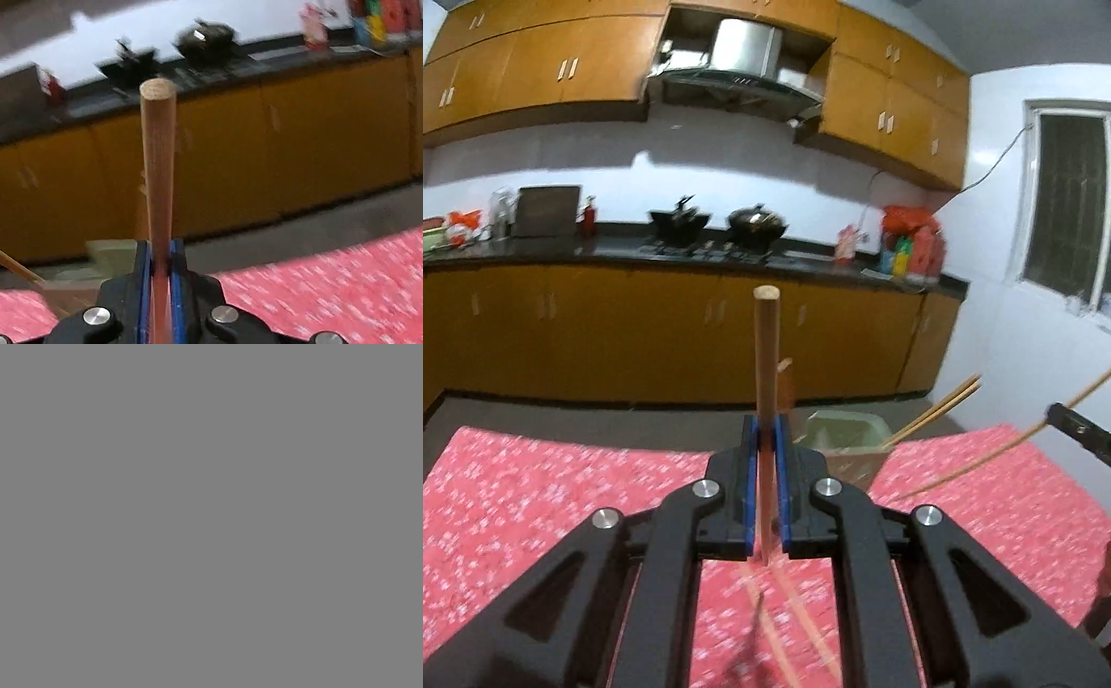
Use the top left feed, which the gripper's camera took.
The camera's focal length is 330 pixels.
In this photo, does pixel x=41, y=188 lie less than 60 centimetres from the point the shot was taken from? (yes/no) no
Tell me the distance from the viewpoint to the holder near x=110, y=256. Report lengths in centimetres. The depth is 33.1 centimetres.
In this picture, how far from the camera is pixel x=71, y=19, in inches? 64.6 inches.
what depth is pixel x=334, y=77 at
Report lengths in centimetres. 135.2 centimetres from the camera.
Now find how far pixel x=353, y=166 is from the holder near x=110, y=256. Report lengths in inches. Around 56.6 inches.
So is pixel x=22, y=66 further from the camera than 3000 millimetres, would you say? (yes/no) no
